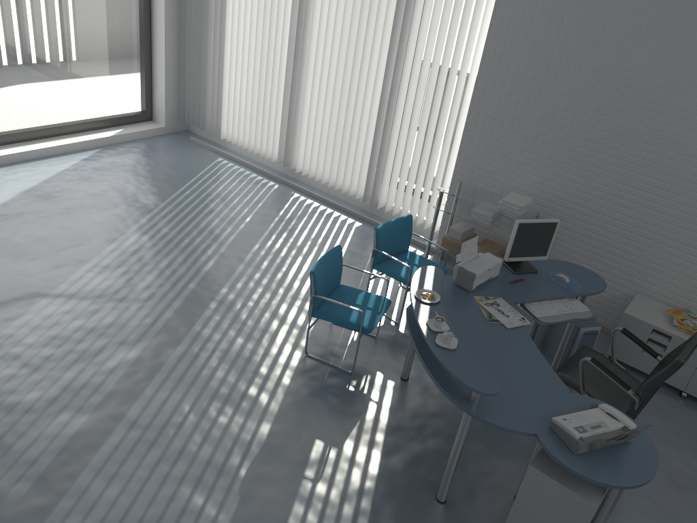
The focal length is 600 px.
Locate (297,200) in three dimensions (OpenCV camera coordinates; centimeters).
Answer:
(-58, -69, 686)

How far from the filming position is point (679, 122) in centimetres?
453

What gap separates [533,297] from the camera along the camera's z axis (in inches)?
164

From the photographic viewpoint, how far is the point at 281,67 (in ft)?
22.3

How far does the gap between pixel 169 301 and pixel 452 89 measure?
325 centimetres

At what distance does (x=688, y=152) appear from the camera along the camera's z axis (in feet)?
14.9

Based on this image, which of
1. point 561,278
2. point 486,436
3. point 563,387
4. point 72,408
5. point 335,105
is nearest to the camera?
point 563,387

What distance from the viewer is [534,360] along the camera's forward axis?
139 inches

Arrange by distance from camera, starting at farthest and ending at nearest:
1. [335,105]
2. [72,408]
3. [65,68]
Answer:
[65,68] > [335,105] > [72,408]

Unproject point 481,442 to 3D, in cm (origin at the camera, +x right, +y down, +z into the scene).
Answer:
(87, 119, 395)

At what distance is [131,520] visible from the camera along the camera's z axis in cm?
310

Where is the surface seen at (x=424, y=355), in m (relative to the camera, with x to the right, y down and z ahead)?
(0.43, 0.53, 3.42)

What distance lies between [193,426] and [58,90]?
5124mm

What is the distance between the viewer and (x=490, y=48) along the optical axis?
5.23 meters

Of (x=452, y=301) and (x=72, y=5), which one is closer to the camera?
(x=452, y=301)

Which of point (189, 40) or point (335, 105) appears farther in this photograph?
point (189, 40)

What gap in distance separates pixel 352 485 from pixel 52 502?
1604 mm

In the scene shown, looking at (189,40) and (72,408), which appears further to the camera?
(189,40)

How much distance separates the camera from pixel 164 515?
3159mm

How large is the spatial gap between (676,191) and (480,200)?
1.53m

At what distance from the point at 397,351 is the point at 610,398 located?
154 cm

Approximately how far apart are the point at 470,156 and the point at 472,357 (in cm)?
290

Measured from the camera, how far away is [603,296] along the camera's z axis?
17.4 feet
